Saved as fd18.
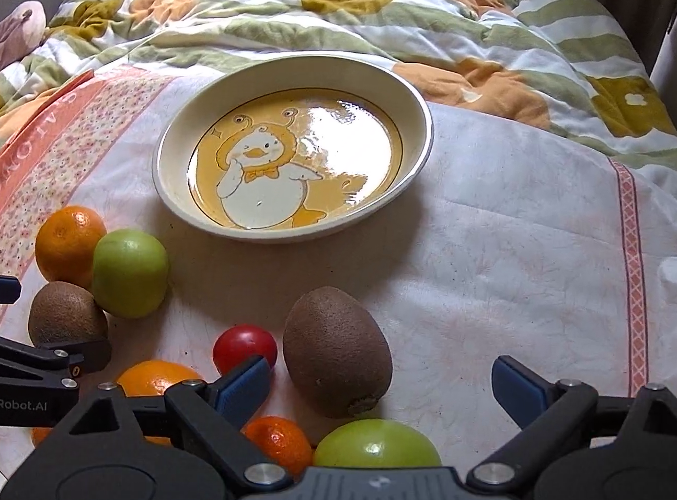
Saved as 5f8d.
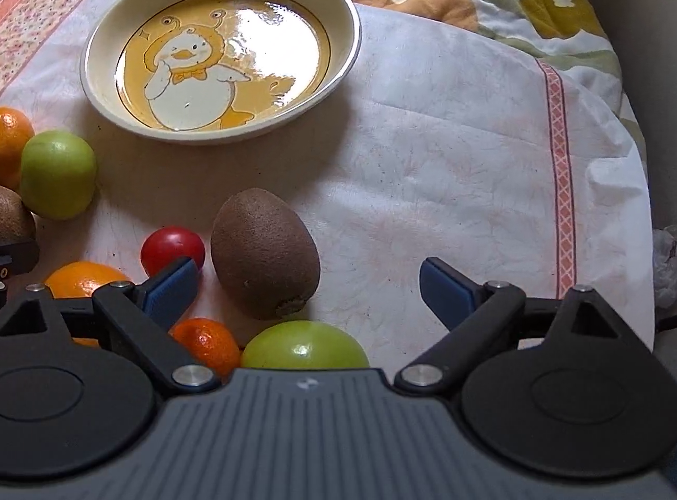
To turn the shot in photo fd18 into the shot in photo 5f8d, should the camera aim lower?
Yes.
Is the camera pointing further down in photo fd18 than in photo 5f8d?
No.
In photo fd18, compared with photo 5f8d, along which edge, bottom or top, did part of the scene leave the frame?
Bottom.
